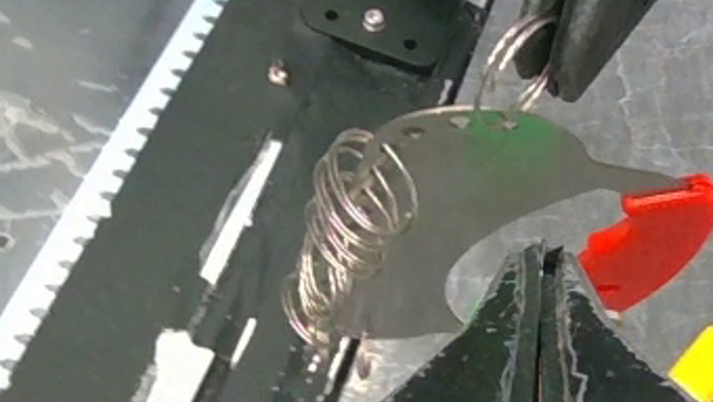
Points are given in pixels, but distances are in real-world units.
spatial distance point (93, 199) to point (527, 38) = 288 millimetres
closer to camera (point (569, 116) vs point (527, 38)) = point (527, 38)
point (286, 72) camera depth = 436 millimetres
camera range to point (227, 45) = 441 millimetres
